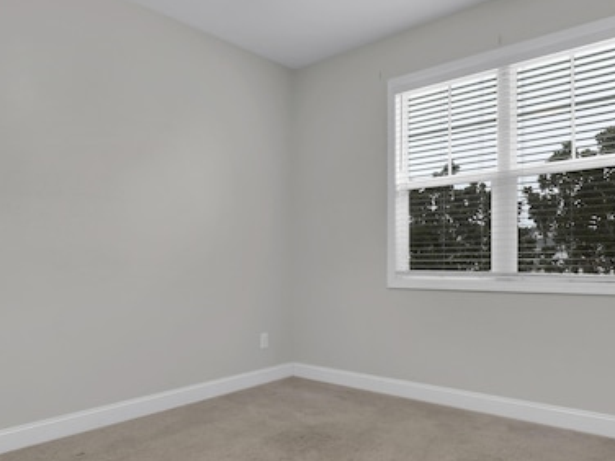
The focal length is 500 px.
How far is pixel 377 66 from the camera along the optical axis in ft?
13.2

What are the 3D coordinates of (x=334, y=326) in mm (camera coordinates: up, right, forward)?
(-805, 221, 4141)

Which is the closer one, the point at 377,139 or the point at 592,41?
the point at 592,41

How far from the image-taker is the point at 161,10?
11.4 feet

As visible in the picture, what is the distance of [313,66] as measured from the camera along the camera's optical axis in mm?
4447

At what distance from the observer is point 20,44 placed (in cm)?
280

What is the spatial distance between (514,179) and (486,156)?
0.26m

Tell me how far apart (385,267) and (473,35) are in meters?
1.73

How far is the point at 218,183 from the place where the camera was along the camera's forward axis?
387cm

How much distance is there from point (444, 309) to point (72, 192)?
8.40 feet

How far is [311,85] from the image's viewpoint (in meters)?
4.45

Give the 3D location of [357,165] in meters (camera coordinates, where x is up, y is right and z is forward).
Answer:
(0.51, 0.40, 4.10)

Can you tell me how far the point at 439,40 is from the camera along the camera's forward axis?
3668 mm

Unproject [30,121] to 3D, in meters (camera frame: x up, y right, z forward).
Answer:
(0.61, -1.56, 2.81)

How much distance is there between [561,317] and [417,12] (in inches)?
87.8

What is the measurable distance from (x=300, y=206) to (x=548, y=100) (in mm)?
2083

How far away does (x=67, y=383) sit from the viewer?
2897 mm

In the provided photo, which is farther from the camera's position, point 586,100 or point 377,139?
point 377,139

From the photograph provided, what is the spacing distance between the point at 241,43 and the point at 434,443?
10.5ft

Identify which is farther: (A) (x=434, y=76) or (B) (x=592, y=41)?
(A) (x=434, y=76)

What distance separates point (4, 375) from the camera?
263 centimetres
